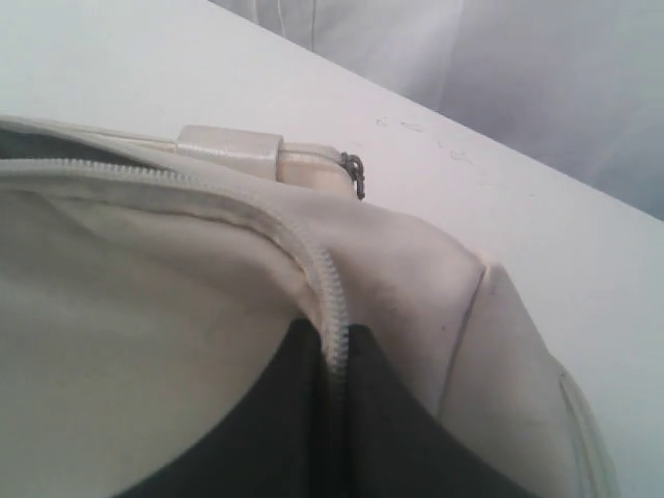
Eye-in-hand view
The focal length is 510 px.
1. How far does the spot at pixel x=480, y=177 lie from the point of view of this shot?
0.41 m
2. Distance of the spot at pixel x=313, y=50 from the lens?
0.56 m
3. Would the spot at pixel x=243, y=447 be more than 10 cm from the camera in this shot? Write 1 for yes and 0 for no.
0
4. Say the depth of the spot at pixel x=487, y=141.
0.43 m
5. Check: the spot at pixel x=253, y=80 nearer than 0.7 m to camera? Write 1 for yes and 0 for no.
1
